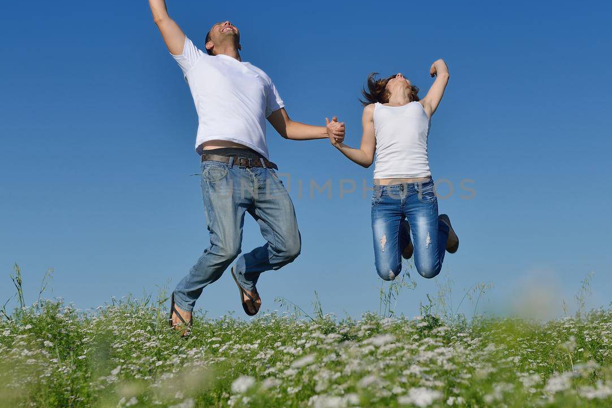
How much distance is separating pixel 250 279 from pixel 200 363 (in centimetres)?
168

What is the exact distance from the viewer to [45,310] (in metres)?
9.43

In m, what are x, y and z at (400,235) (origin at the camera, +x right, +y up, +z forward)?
(1.21, -0.40, 7.84)

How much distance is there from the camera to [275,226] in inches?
273

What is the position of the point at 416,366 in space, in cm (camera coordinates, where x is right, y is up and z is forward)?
(71, -104, 398)

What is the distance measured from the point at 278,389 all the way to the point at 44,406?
2166 mm

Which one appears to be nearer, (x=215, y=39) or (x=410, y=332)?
(x=410, y=332)

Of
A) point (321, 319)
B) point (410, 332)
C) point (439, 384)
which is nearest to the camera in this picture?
point (439, 384)

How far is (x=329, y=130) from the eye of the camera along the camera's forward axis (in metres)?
7.19

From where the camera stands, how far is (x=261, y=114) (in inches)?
274

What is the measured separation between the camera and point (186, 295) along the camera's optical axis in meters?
7.33

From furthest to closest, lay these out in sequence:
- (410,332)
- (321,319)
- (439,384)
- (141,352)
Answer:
(321,319) → (141,352) → (410,332) → (439,384)

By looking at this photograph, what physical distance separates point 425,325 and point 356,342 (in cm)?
185

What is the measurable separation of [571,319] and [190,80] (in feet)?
21.3

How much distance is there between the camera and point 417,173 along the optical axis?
24.5 ft

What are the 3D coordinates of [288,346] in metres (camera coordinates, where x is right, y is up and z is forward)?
(-0.15, -1.29, 5.66)

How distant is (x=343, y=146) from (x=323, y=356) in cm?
336

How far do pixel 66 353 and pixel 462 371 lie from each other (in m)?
5.21

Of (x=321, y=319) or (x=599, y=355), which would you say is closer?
(x=599, y=355)

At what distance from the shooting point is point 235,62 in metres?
7.10

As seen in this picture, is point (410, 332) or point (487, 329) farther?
point (487, 329)

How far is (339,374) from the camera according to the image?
4.06m

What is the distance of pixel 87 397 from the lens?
5.34 m
